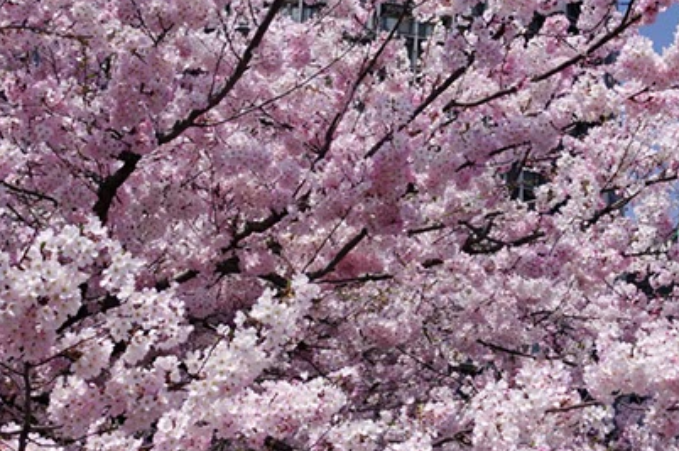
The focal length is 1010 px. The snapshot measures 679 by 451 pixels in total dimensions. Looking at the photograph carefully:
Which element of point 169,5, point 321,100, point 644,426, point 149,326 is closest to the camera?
point 149,326

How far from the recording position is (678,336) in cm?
532

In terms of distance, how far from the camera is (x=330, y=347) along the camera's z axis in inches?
332

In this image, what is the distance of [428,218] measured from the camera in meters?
7.84

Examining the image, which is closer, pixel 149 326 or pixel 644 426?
pixel 149 326

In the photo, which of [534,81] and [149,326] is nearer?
[149,326]

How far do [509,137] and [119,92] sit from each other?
8.04 ft

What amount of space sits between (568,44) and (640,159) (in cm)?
292

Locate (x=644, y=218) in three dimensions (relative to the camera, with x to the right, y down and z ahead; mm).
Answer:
(3243, -66, 10553)

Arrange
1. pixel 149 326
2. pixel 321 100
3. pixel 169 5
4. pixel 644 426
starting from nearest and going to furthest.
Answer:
1. pixel 149 326
2. pixel 169 5
3. pixel 321 100
4. pixel 644 426

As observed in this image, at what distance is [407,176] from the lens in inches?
248

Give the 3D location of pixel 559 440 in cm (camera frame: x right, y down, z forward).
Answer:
(124, 120, 568)

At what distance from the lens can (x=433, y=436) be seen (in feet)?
18.3

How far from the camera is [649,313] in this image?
1065 cm

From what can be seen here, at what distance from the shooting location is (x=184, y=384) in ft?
15.5

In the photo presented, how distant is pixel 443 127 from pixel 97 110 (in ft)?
7.44

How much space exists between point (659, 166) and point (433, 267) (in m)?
2.93

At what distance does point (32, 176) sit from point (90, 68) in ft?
3.37

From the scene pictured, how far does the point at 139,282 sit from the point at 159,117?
1057 millimetres

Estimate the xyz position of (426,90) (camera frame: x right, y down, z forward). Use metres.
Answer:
(0.65, -1.00, 7.46)

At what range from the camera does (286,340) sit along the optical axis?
4.92 meters

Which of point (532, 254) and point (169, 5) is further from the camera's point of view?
point (532, 254)

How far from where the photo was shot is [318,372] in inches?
306
